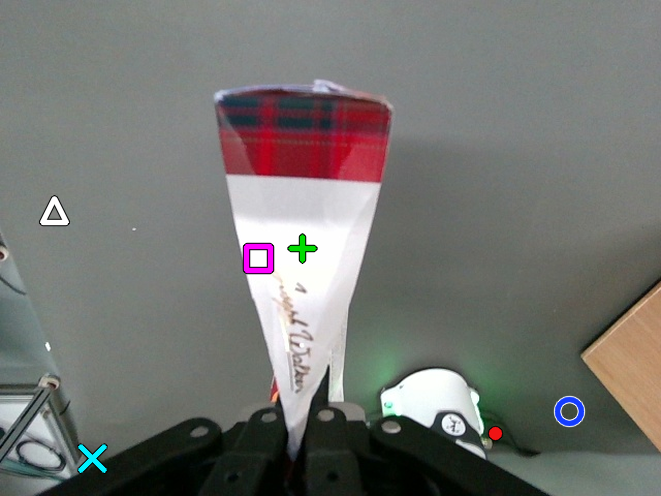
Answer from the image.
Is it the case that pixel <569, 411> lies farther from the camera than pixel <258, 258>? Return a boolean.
true
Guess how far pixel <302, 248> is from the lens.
It's 11.9 cm away.
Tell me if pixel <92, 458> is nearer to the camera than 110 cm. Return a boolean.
true
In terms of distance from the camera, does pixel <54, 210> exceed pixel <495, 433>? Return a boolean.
false
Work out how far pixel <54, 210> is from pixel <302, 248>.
Best guess: 57.6 cm.
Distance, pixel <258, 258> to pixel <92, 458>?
~93.9 cm
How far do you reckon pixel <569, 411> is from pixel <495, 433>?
Roughly 15.8 cm.
